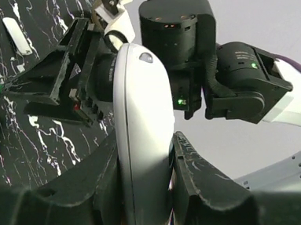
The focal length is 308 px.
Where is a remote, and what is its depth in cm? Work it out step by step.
Position in the image: (142, 117)
Endpoints: (120, 164), (168, 161)
Size in pixels = √((168 − 120)² + (164 − 161)²) = 48 px
Physical size ≈ 1.6 cm
Depth = focal length × physical size ÷ size in pixels = 308 × 1.6 ÷ 48 = 10.3 cm
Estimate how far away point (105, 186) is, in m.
0.079
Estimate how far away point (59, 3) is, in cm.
61.6
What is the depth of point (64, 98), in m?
0.324
